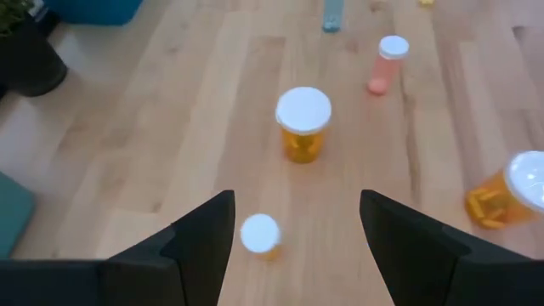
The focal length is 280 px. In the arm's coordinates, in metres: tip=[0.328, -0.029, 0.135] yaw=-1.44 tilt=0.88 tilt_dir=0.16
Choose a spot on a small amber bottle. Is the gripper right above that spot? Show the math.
Small amber bottle: pixel (260, 235)
Where the gripper would land: (293, 263)
Offset right in the image ~ -0.023 m
Offset up in the image ~ 0.008 m
Image right, in the arm's axes = (cos(yaw), sin(yaw)) = (cos(-1.44), sin(-1.44)) = (0.130, -0.991)
Image up, in the arm's axes = (-sin(yaw), cos(yaw)) = (0.991, 0.130)
Move = offset right * image right + offset up * image up = -0.023 * (0.130, -0.991) + 0.008 * (0.991, 0.130) = (0.005, 0.024) m
New position = tip + move = (0.328, -0.029) + (0.005, 0.024) = (0.333, -0.005) m
Distance to move = sqrt(0.005**2 + 0.024**2) = 0.025 m
Lined up (within 0.02 m)? 0.025 >= 0.02, so no
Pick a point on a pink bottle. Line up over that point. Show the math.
Pink bottle: pixel (384, 63)
Where the gripper would land: (293, 263)
Offset right in the image ~ 0.093 m
Offset up in the image ~ 0.173 m
Image right, in the arm's axes = (cos(yaw), sin(yaw)) = (cos(-1.44), sin(-1.44)) = (0.130, -0.991)
Image up, in the arm's axes = (-sin(yaw), cos(yaw)) = (0.991, 0.130)
Move = offset right * image right + offset up * image up = 0.093 * (0.130, -0.991) + 0.173 * (0.991, 0.130) = (0.184, -0.070) m
New position = tip + move = (0.328, -0.029) + (0.184, -0.070) = (0.512, -0.099) m
Distance to move = sqrt(0.184**2 + (-0.070)**2) = 0.197 m
Lined up before moving (within 0.02 m)? 0.197 >= 0.02, so no
